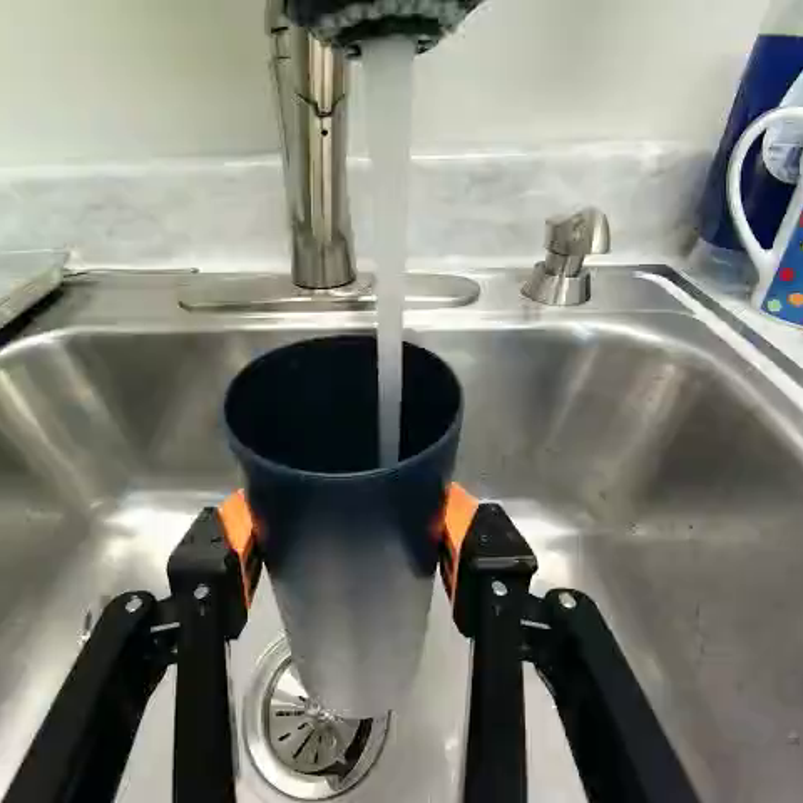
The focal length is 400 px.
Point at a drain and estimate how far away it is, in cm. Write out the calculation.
Location: (315, 753)
Edges: (249, 691), (364, 775)
Apparent size = √((364 - 249)² + (775 - 691)²) = 142 px
Real size ≈ 10.4 cm
Distance = focal length × real size / apparent size = 400 × 10.4 / 142 = 29.3 cm
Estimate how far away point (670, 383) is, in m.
0.284
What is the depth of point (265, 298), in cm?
33.8
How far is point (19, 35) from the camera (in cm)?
32.8
